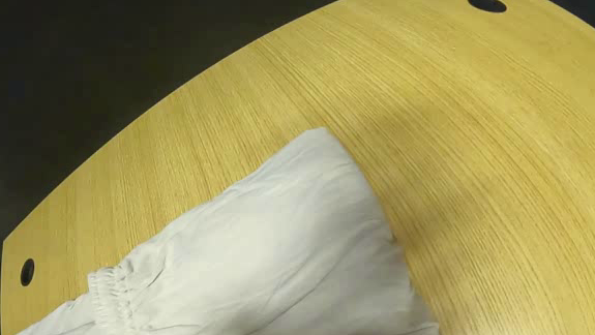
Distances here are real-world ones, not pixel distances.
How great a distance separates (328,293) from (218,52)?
0.373 metres

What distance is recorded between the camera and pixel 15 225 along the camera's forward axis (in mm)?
463

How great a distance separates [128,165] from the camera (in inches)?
16.58

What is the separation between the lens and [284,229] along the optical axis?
25.4 centimetres

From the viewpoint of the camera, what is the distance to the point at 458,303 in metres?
0.201

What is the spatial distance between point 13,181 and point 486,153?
0.628 metres

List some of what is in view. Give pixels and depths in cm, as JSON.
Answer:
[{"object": "gathered elastic waist", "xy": [112, 314], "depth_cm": 26.2}, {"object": "trousers", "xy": [245, 304], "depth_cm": 23.0}]

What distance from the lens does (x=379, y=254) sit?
21.3cm

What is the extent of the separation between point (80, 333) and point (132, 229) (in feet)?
0.545

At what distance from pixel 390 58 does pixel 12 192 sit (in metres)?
0.603

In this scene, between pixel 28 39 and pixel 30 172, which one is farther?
pixel 30 172

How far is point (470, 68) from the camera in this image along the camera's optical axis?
0.299 metres

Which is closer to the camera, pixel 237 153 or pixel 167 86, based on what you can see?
pixel 237 153

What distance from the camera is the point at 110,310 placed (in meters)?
0.264

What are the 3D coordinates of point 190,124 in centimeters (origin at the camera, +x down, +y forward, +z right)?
(-6.6, 40.8, -13.3)

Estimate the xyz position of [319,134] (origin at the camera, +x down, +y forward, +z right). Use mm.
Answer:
(-33, 296, 20)

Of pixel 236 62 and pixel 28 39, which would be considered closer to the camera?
pixel 28 39

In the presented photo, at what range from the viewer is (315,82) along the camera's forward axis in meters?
0.364
